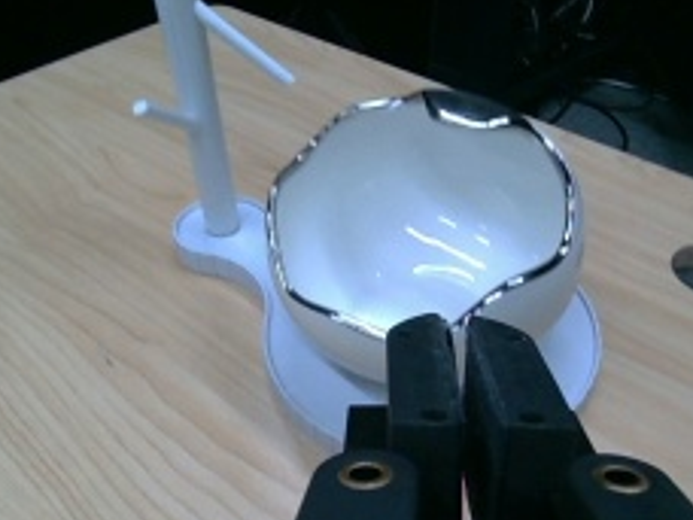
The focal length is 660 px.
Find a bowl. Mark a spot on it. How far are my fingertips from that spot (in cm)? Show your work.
Where the fingertips would meet: at (452, 387), depth ~ 11.2 cm
Bowl: at (427, 196), depth ~ 33.2 cm
Forward = object depth - fingertip depth = 33.2 - 11.2 = 22.0 cm
Right of the fingertips ~ 0.5 cm
Down from the fingertips ~ -8.3 cm
Distance = sqrt(forward**2 + right**2 + down**2) = sqrt(22.0**2 + 0.5**2 + (-8.3)**2) = 23.5 cm
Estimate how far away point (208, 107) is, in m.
0.33
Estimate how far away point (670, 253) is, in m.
0.40
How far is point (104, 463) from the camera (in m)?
0.29
